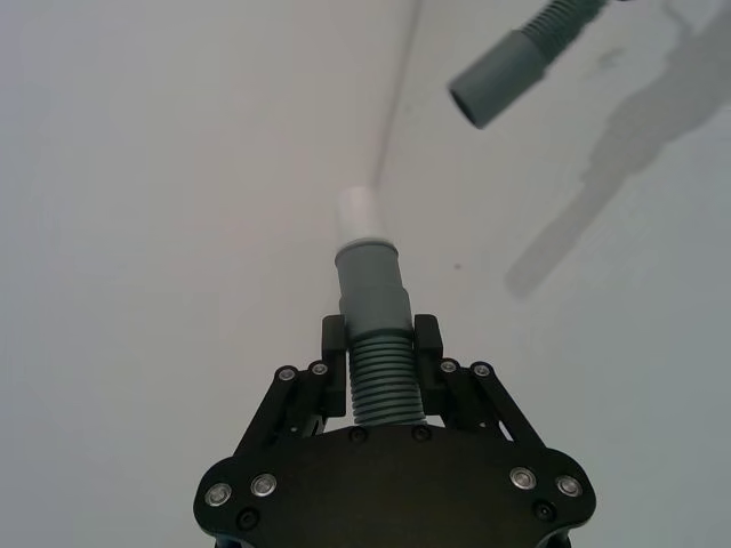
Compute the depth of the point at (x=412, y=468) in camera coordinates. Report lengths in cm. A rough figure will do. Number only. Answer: 9
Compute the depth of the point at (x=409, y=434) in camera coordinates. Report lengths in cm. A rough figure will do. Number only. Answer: 10
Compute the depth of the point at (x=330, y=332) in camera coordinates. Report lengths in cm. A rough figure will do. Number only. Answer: 15
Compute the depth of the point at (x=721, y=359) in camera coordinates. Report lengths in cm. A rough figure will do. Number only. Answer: 19
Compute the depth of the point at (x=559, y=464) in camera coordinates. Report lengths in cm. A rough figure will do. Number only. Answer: 9
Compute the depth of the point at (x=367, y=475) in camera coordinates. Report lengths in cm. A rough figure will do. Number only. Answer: 9
